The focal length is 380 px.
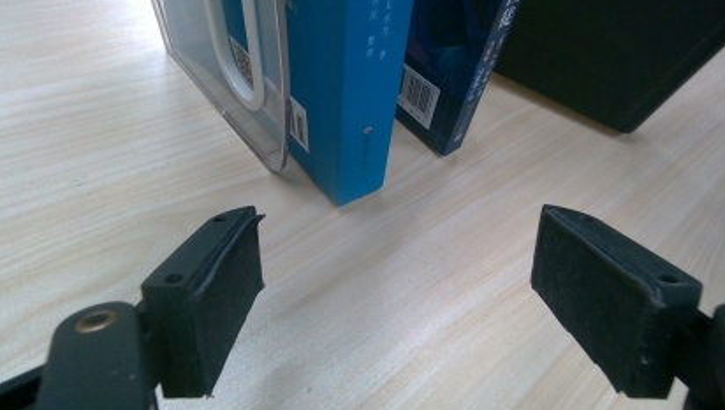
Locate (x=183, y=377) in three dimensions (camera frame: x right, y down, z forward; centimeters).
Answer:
(-3.2, 3.1, 6.7)

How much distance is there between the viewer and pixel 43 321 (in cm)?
14.4

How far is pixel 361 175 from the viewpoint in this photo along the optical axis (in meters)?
0.179

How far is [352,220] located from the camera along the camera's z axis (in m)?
0.195

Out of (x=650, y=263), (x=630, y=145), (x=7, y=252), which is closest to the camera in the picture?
(x=650, y=263)

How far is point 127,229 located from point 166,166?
3.9 cm

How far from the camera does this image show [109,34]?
24.6 centimetres

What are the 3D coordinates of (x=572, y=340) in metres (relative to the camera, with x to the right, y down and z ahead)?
(0.098, 0.063, 0.177)

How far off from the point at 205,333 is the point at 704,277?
26.6cm

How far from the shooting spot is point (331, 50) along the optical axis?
0.402ft

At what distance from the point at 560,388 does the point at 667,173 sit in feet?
0.632

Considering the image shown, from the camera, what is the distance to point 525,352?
0.556 feet

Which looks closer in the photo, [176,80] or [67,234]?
[67,234]

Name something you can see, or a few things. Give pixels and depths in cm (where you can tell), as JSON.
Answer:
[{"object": "clear bookend", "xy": [227, 73]}, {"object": "blue book", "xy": [347, 90], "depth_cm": 13.2}]

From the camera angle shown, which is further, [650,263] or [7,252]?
[7,252]

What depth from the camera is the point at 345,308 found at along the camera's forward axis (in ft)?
0.548

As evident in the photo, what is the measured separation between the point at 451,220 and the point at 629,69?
0.497 ft

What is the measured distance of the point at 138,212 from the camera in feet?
0.578
